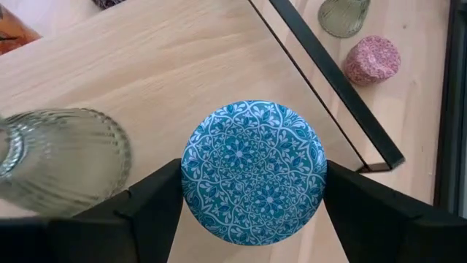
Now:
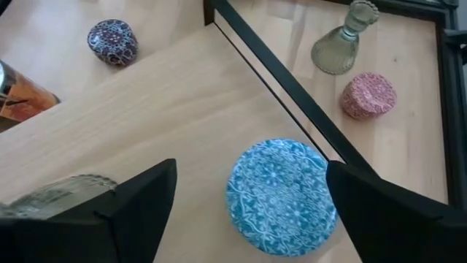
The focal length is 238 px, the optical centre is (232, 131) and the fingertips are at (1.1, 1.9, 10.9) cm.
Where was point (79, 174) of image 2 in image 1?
[74, 107]
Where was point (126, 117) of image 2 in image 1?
[121, 54]
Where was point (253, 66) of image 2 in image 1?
[259, 10]
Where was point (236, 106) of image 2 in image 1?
[238, 49]
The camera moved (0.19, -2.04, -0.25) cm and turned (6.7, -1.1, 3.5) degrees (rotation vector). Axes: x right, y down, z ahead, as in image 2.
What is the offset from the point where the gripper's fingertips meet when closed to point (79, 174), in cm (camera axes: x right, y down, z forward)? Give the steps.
Match in image 1: (74, 107)
Lens distortion: small
With the camera's turn undone = (74, 107) rotated by (-6.7, 1.1, -3.5) degrees = (81, 144)
Shift in y = 144 − 174 = -30 px
Pixels from centre = 144 − 131 = 13 px
Depth = (focal length × move down − pixels from centre × move ahead) ÷ shift = (238 × (-2.04) − 13 × (-0.25)) ÷ (-30) = (-485.52 − (-3.25)) ÷ (-30) = -482.27 ÷ (-30) = 16.1 cm
Right of the camera = (x − centre x) × depth ÷ focal length = (79 − 232) × 16.1 ÷ 238 = -10.4 cm
Down from the camera = (y − centre y) × depth ÷ focal length = (174 − 131) × 16.1 ÷ 238 = 2.9 cm
From the fingertips = (right, down, depth) − fingertips = (-10.4, 2.9, 16.1) − (1.1, 1.9, 10.9) = (-11.5, 1.0, 5.2) cm
Would closing now pinch that exact spot? no
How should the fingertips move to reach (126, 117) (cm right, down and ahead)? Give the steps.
Match in image 1: (121, 54)
Lens distortion: small
With the camera's turn undone = (121, 54) rotated by (-6.7, 1.1, -3.5) degrees = (126, 91)
Shift in y = 91 − 117 = -26 px
Pixels from centre = 91 − 131 = -40 px
Depth = (focal length × move down − pixels from centre × move ahead) ÷ shift = (238 × (-2.04) − (-40) × (-0.25)) ÷ (-26) = (-485.52 − 10) ÷ (-26) = -495.52 ÷ (-26) = 19.1 cm
Right of the camera = (x − centre x) × depth ÷ focal length = (126 − 232) × 19.1 ÷ 238 = -8.5 cm
Down from the camera = (y − centre y) × depth ÷ focal length = (117 − 131) × 19.1 ÷ 238 = -1.1 cm
From the fingertips = (right, down, depth) − fingertips = (-8.5, -1.1, 19.1) − (1.1, 1.9, 10.9) = (-9.6, -3.0, 8.2) cm
Would closing now pinch that exact spot? no
